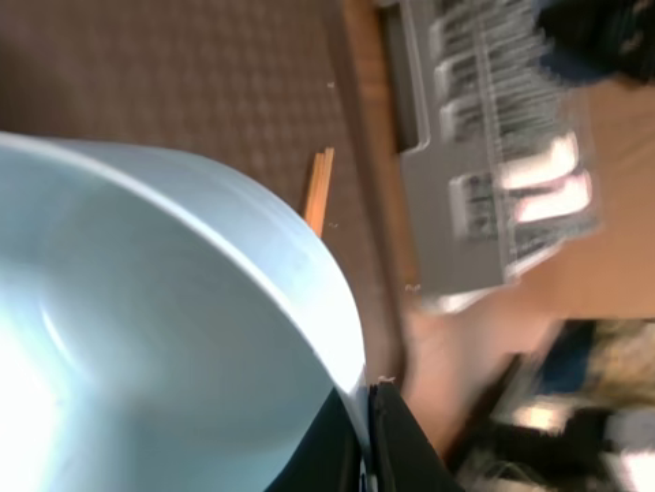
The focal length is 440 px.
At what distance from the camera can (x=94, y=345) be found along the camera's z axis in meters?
0.134

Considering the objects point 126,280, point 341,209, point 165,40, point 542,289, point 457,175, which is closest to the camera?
point 126,280

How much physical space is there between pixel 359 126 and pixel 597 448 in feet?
1.295

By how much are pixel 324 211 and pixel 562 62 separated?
0.644 ft

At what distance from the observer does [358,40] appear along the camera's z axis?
42.4cm

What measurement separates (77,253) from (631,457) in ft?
1.622

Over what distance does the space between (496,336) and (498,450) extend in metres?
0.167

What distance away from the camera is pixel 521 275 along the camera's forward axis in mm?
739

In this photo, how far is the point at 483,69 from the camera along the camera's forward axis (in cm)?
39.1

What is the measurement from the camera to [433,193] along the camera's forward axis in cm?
43.3

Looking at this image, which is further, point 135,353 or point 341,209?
point 341,209

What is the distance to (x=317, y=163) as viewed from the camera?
13.99 inches

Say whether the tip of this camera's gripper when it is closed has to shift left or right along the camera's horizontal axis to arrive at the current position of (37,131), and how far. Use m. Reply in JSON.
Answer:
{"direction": "left", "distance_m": 0.138}

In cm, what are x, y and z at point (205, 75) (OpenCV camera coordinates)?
(-7.6, -10.7, 28.4)

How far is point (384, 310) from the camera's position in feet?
1.337

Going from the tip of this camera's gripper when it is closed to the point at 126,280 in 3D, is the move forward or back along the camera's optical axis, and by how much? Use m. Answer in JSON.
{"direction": "forward", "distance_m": 0.030}

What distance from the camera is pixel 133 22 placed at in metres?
0.251

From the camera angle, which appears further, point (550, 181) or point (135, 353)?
point (550, 181)

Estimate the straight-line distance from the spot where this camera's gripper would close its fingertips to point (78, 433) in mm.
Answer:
84

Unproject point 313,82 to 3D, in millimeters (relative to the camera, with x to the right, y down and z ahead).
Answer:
(-11, -133, 363)

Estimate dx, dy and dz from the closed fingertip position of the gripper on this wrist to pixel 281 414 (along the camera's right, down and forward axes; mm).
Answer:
(-19, 15, 35)

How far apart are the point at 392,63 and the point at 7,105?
35.3cm

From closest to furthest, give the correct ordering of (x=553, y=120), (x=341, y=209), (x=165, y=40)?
(x=165, y=40) < (x=341, y=209) < (x=553, y=120)

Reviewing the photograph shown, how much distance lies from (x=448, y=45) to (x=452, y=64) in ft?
0.060

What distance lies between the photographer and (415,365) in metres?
0.445

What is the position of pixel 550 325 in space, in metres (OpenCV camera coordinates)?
(0.446, 0.160, 0.853)

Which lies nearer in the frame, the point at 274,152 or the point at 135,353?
the point at 135,353
